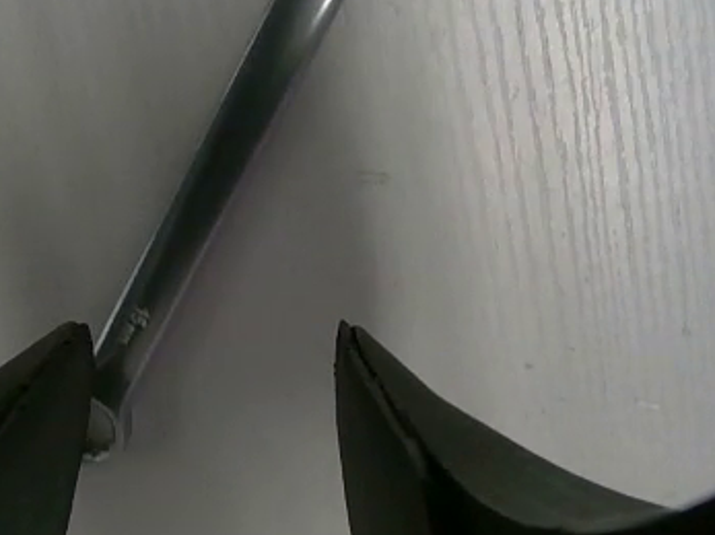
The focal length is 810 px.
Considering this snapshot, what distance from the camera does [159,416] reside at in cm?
20.3

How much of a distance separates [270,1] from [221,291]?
2.67 inches

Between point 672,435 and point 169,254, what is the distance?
12.4 cm

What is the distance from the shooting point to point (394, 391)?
109 mm

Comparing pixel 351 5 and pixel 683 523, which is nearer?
pixel 683 523

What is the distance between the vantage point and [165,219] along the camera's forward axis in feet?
0.60

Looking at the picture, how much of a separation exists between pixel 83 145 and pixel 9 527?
0.11 metres

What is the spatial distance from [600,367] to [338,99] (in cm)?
8.6

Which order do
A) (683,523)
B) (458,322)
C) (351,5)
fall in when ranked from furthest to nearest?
(458,322) → (351,5) → (683,523)

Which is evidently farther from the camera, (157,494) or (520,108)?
(157,494)

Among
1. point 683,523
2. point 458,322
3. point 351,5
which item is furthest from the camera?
point 458,322

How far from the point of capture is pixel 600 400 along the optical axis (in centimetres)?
19.6

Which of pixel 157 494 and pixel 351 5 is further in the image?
pixel 157 494

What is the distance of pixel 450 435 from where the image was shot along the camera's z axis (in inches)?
3.73

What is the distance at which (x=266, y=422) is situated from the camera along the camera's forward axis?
0.20 m

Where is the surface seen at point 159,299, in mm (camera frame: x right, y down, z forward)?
(-47, 8, 189)

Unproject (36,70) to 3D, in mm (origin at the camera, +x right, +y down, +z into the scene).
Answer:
(-74, -46, 177)

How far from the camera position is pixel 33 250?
0.19m

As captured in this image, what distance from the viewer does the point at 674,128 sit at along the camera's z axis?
0.18m

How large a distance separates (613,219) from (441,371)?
0.168ft

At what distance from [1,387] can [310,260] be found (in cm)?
9.5

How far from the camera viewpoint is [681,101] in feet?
0.58

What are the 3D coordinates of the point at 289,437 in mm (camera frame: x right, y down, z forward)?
(-17, 43, 203)
